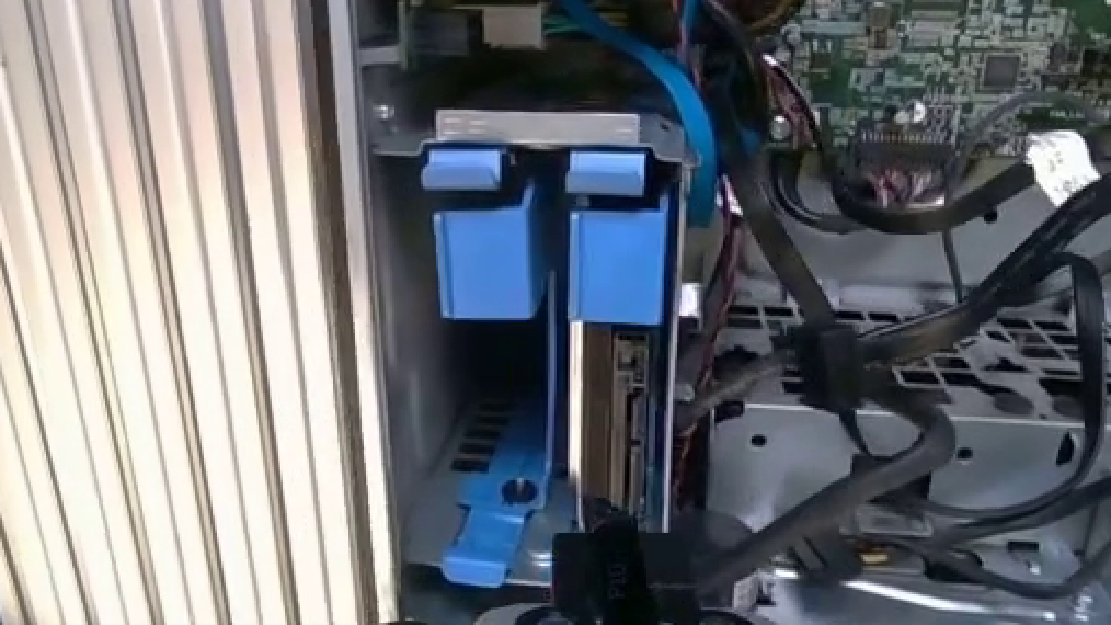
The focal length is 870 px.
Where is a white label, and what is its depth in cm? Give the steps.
Location: (1059, 156)
Endpoints: (1036, 174), (1088, 151)
Size in the image = sqrt((1088 - 1036)**2 + (174 - 151)**2) = 57 px
Actual size ~ 1.3 cm
Depth = focal length * actual size / size in the image = 870 * 1.3 / 57 = 19.8 cm
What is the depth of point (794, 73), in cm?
30.2
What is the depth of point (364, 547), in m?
0.221
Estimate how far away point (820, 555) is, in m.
0.254
